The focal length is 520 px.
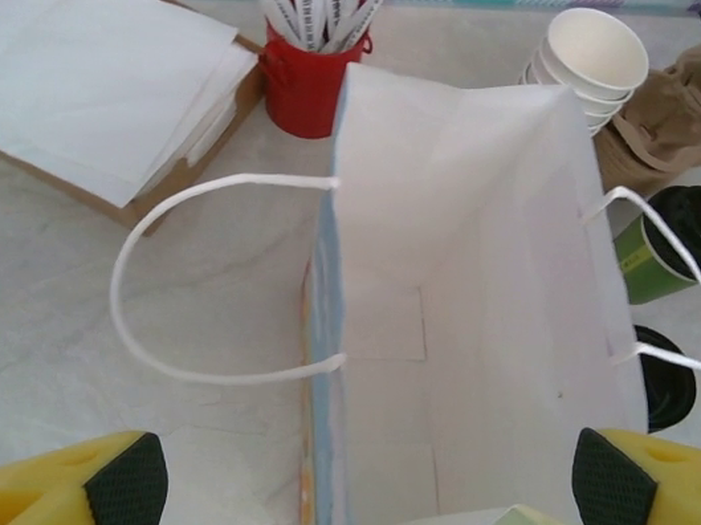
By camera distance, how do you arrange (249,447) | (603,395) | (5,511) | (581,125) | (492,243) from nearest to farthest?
(5,511), (603,395), (581,125), (492,243), (249,447)

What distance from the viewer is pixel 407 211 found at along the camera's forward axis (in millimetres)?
341

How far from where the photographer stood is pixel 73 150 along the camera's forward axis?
1.372 ft

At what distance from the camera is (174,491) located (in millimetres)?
386

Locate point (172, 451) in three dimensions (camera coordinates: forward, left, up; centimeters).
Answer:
(39.8, 13.5, -14.3)

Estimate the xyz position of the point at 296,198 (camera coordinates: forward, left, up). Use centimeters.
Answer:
(50.7, 5.2, 6.2)

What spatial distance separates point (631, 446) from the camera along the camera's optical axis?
0.259ft

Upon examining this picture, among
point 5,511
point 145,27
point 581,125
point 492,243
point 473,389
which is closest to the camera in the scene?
point 5,511

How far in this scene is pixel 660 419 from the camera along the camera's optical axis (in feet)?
1.346

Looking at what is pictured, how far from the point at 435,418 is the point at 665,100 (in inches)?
15.56

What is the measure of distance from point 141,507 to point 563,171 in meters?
0.228

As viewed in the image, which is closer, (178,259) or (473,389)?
(473,389)

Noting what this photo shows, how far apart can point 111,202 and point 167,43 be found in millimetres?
176

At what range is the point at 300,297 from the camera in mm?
463

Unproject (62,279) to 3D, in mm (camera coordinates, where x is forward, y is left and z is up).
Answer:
(438, 240, -14)

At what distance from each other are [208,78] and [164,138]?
7.7 centimetres

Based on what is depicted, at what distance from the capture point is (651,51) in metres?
0.695

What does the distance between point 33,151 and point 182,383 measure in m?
0.217

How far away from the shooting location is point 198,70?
0.475m

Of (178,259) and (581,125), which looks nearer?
(581,125)

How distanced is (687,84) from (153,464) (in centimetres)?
65.6

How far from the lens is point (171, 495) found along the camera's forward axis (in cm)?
38.5

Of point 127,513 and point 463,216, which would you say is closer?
point 127,513
